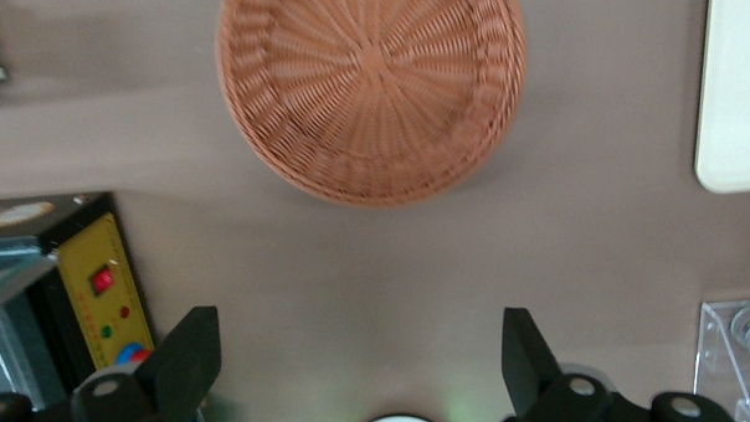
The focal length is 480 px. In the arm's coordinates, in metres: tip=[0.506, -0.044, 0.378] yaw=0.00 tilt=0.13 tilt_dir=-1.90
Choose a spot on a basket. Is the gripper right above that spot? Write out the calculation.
Basket: pixel (370, 30)
Going straight down, the gripper lands at: (401, 111)
Error right in the picture ≈ -0.031 m
Error up in the picture ≈ 0.084 m
Picture right, in the arm's axes = (cos(yaw), sin(yaw)) = (cos(0.00), sin(0.00)) = (1.000, 0.000)
Picture up, in the arm's axes = (-sin(yaw), cos(yaw)) = (0.000, 1.000)
Move = error right × picture right + error up × picture up = -0.031 × (1.000, 0.000) + 0.084 × (0.000, 1.000) = (-0.031, 0.084) m
New position = tip + move = (0.506, -0.044) + (-0.031, 0.084) = (0.475, 0.040) m
Length of the move = √((-0.031)² + 0.084²) = 0.090 m
Lined up (within 0.02 m)? 0.090 ≥ 0.02, so no
